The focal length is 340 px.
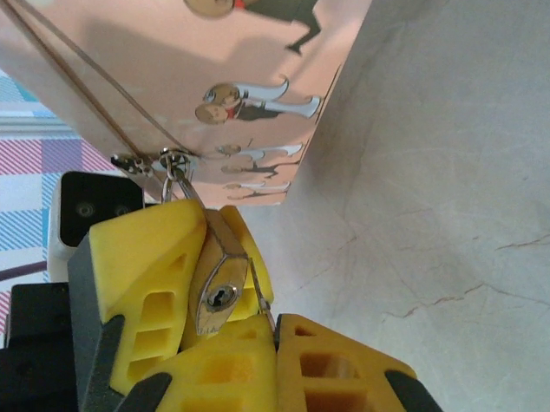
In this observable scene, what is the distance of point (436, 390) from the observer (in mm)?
155

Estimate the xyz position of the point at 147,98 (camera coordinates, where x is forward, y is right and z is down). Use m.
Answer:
(0.100, -0.038, -0.032)

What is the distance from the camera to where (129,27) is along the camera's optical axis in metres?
0.074

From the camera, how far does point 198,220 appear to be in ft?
0.325

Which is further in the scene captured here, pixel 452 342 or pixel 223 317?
pixel 452 342

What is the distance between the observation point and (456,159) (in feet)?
0.448

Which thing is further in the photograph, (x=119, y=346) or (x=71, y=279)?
(x=71, y=279)

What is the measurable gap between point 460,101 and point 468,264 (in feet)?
0.211

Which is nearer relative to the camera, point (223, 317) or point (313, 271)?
point (223, 317)

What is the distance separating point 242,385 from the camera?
60 mm

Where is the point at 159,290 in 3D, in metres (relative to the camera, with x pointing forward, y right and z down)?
(0.096, -0.033, 0.024)

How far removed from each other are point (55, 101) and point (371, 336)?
19.0cm

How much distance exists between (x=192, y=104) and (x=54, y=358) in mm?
107

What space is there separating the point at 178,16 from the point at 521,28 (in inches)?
4.29

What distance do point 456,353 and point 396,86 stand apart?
0.124m

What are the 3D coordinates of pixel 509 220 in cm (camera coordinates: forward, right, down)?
(11.9, 8.2, 0.5)

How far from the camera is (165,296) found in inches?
4.00

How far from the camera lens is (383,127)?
17.6 cm

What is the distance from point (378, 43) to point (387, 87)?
0.080ft

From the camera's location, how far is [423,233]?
0.511 ft

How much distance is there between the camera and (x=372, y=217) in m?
0.189

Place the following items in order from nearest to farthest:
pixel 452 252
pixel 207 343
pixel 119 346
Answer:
pixel 207 343 < pixel 119 346 < pixel 452 252

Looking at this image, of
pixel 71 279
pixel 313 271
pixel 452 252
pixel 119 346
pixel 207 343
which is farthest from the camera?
pixel 313 271
